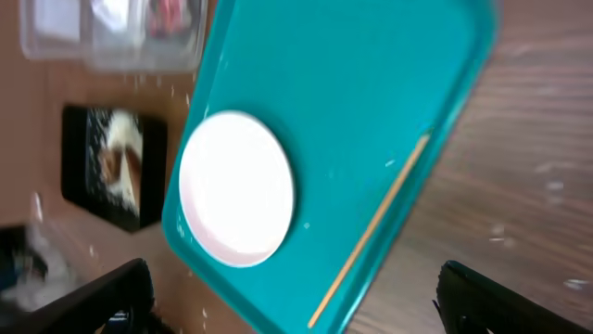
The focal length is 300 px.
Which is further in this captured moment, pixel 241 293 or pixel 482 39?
pixel 241 293

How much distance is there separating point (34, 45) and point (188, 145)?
33.9 cm

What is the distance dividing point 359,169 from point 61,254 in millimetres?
761

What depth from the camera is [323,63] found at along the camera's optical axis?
315 millimetres

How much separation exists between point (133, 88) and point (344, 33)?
14.98 inches

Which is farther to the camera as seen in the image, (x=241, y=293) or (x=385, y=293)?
(x=241, y=293)

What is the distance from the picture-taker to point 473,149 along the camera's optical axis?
249 mm

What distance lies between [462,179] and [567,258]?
0.09m

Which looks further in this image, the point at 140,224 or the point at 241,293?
the point at 140,224

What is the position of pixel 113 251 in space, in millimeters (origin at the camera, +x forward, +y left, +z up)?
(568, 343, -163)

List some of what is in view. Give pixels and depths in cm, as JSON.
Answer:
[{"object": "stick", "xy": [372, 227], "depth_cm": 29.5}]

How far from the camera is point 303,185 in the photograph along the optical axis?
0.34 metres

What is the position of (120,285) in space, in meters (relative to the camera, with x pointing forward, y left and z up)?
(0.079, 0.046, -0.032)

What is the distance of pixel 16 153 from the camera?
0.83m

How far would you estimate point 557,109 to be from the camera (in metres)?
0.22

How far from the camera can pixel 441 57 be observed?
254 mm

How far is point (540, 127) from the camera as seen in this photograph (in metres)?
0.22

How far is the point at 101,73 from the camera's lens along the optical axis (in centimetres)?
56.0
